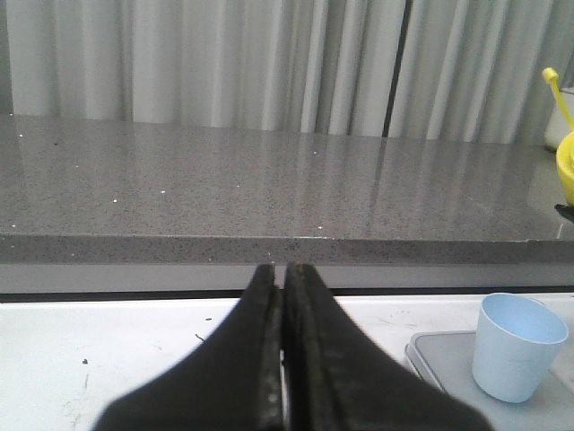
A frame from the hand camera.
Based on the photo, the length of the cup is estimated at ten centimetres.
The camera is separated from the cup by forty-two centimetres.
